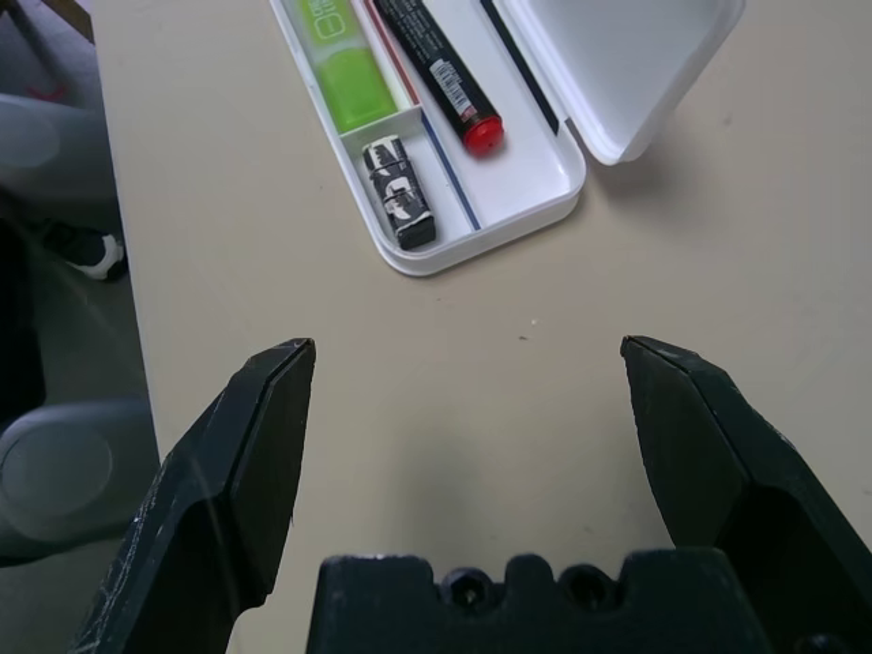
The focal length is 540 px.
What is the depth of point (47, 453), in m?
0.319
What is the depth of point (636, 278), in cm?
20.8
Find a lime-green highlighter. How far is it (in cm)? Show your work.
Position in the image: (359, 98)
Opposite edges: (313, 68), (368, 45)
Size in the image = √((368 - 313)² + (68 - 45)²) = 60 px
True size ≈ 2.6 cm
Depth = focal length · true size / size in the image = 540 · 2.6 / 60 = 23.4 cm
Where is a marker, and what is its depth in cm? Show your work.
Position in the image: (450, 81)
Opposite edges: (425, 81), (459, 59)
Size in the image = √((459 - 425)² + (81 - 59)²) = 40 px
True size ≈ 1.6 cm
Depth = focal length · true size / size in the image = 540 · 1.6 / 40 = 21.6 cm
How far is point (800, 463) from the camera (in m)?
0.078
